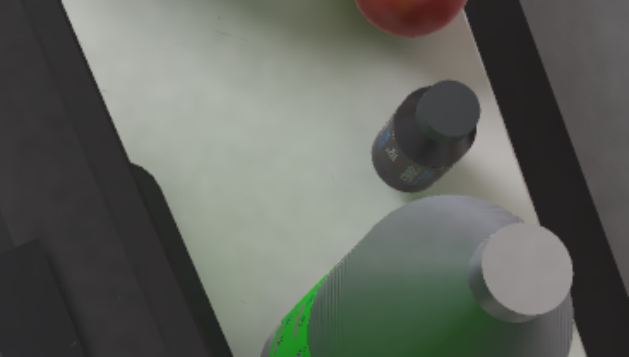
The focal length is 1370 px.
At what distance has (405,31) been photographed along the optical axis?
0.772 metres

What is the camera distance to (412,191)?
779 mm

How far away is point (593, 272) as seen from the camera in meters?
1.464

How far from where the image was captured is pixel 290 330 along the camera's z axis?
64.5 centimetres

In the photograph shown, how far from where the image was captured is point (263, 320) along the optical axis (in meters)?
0.749

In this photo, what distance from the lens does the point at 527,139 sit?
148.9 centimetres

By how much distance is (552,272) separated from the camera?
45.3 cm
